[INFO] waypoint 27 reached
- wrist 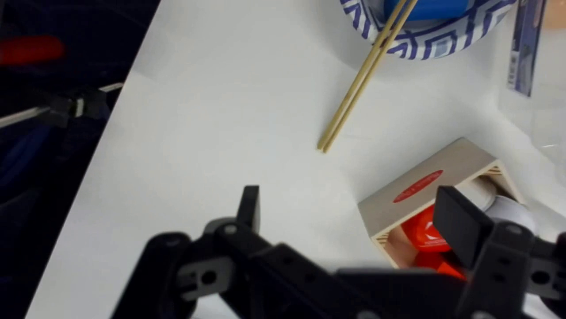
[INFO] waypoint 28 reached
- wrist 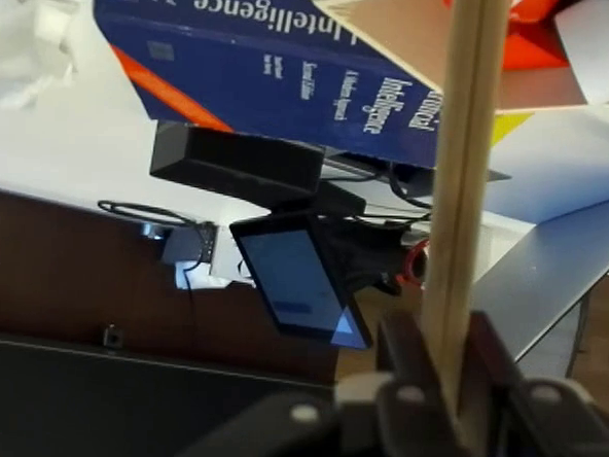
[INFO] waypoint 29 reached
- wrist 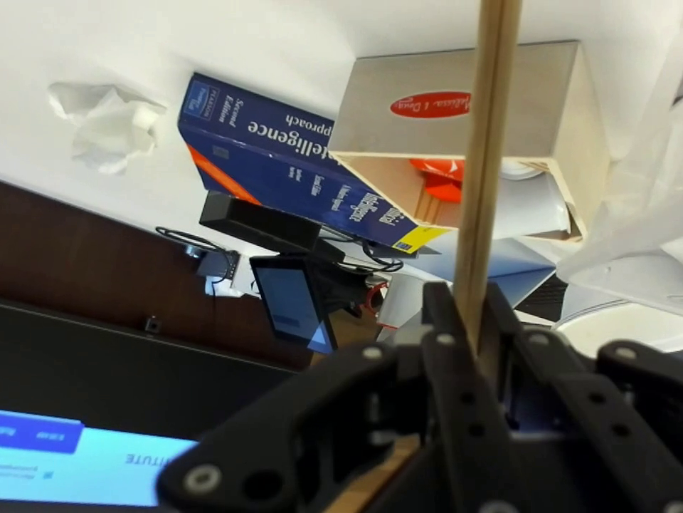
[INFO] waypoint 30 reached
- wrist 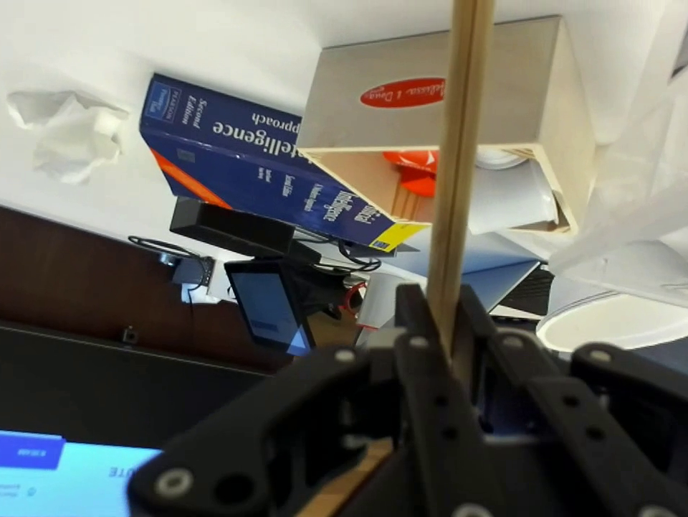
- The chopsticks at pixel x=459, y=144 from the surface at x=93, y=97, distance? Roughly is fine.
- The vector from the chopsticks at pixel x=459, y=144 to the surface at x=93, y=97 has a length of 40 cm.
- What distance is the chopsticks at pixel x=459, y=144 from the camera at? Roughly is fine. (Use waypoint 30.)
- By my estimate, the chopsticks at pixel x=459, y=144 are 14 cm from the camera.
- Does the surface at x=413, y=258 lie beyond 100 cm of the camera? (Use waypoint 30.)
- nope
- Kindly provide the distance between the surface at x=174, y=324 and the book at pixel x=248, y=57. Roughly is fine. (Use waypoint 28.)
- In the real scene, the surface at x=174, y=324 and the book at pixel x=248, y=57 are separated by 128 cm, point to point.
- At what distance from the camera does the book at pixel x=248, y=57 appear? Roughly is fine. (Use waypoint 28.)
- Measured from the camera, the book at pixel x=248, y=57 is 41 cm away.
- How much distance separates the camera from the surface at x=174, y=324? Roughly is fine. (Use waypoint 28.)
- By my estimate, the surface at x=174, y=324 is 163 cm from the camera.
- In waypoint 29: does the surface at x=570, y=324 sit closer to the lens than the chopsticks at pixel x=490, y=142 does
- nope
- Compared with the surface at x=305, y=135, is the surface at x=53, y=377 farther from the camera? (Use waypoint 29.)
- yep
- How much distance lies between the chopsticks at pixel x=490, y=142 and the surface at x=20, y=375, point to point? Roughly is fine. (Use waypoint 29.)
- As the crow flies, the chopsticks at pixel x=490, y=142 to the surface at x=20, y=375 is 144 cm.
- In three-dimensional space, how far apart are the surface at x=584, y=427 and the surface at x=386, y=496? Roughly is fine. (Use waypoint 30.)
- The surface at x=584, y=427 and the surface at x=386, y=496 are 4 cm apart.
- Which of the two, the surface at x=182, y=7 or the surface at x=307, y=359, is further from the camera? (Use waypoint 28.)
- Measured from the camera, the farther of the surface at x=182, y=7 and the surface at x=307, y=359 is the surface at x=307, y=359.
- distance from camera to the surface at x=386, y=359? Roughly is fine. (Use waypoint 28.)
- The camera is separated from the surface at x=386, y=359 by 15 cm.
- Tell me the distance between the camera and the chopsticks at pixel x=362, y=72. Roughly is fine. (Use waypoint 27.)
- By my estimate, the chopsticks at pixel x=362, y=72 are 30 cm from the camera.
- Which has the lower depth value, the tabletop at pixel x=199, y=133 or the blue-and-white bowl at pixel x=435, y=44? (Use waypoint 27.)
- Of the tabletop at pixel x=199, y=133 and the blue-and-white bowl at pixel x=435, y=44, the shallower in depth is the blue-and-white bowl.
